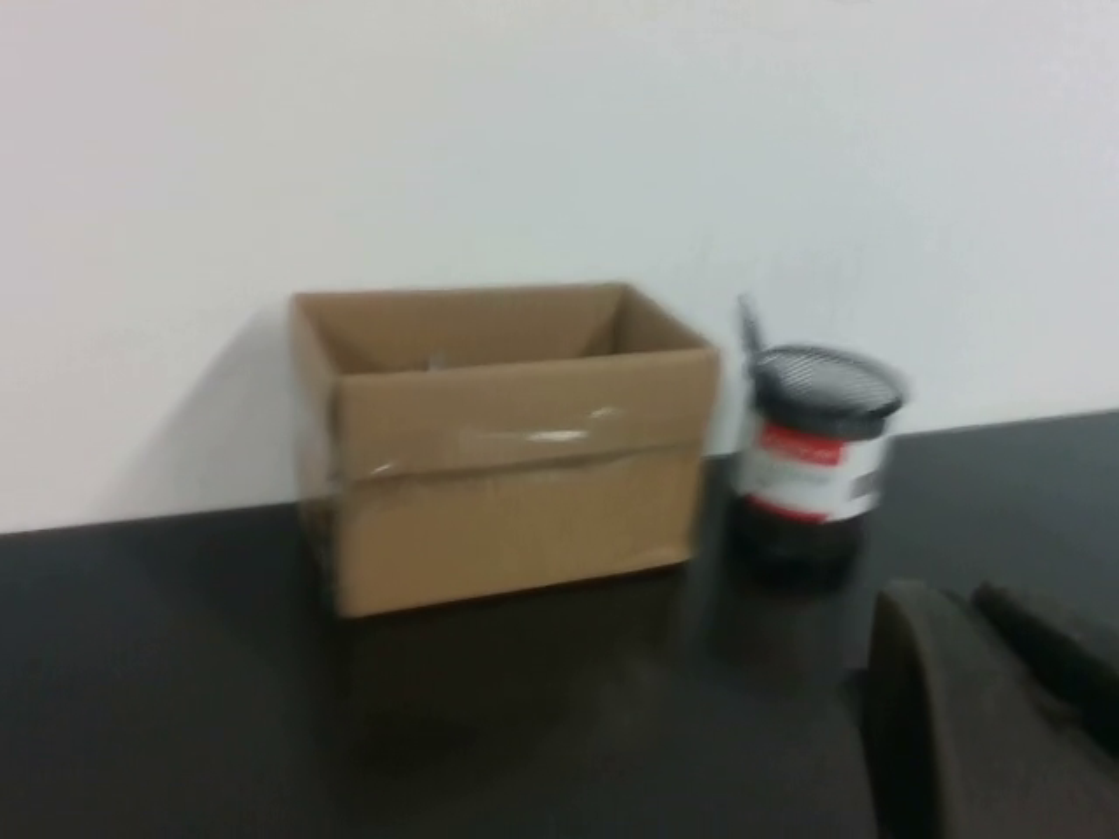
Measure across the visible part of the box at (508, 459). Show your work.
Actual size ~ 16.9 cm
Endpoints: (502, 290), (514, 590)
Apparent size = sqrt((514 - 502)**2 + (590 - 290)**2) = 300 px
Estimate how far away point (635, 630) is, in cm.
54.3
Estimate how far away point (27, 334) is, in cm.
53.8
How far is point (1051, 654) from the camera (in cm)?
9.6
